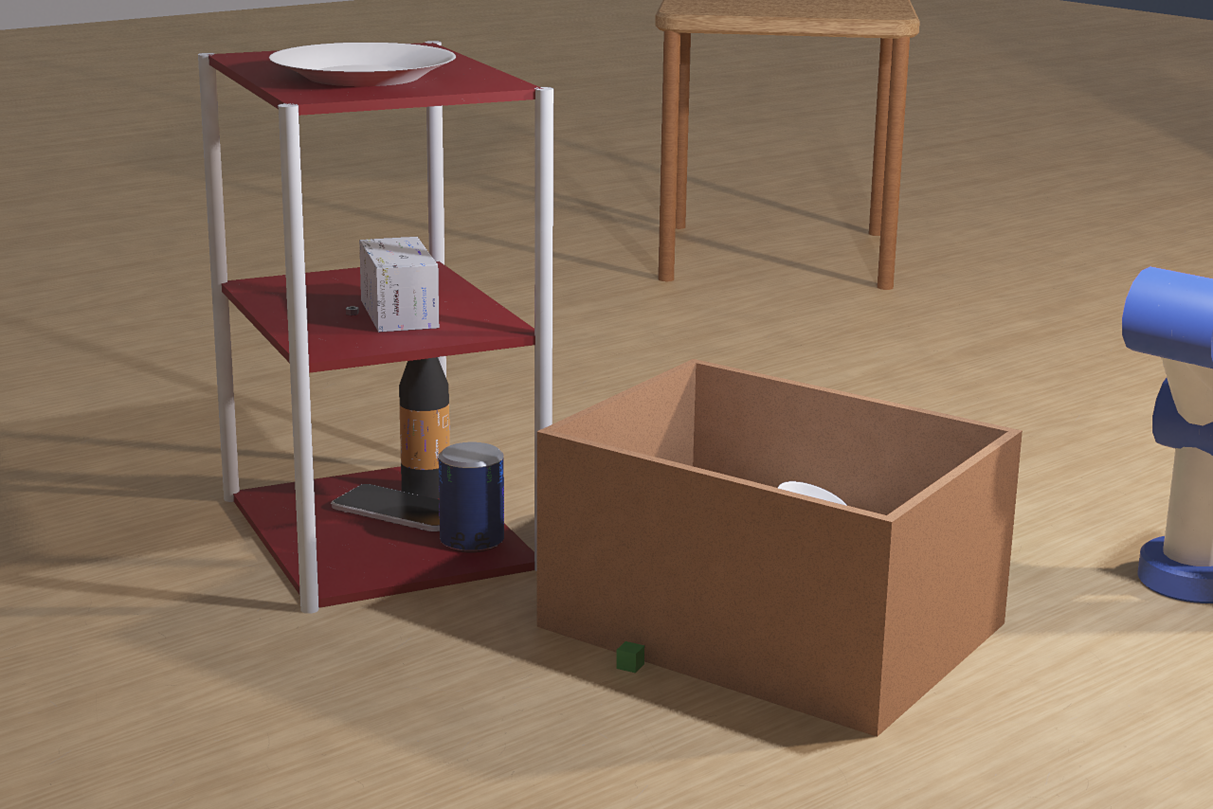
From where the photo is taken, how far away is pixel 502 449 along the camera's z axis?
2.489 meters

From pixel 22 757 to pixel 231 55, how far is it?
0.832 metres

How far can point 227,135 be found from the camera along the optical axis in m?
4.430

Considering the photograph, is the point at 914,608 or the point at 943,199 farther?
the point at 943,199

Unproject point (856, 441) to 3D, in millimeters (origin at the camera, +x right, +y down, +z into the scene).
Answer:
(271, 41, 2045)

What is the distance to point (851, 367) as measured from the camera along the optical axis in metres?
2.839

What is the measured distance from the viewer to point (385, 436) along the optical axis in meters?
2.530

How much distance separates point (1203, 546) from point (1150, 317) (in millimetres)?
305

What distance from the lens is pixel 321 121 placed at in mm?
4610

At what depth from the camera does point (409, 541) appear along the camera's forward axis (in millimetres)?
2173

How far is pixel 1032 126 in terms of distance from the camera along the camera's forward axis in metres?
4.674

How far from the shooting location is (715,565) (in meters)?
1.834

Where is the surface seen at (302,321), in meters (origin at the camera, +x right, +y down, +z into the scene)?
(-0.308, -0.084, 1.908)

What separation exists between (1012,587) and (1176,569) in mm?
177

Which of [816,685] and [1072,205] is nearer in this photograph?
[816,685]

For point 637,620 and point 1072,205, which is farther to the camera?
point 1072,205

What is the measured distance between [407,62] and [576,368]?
0.846 meters
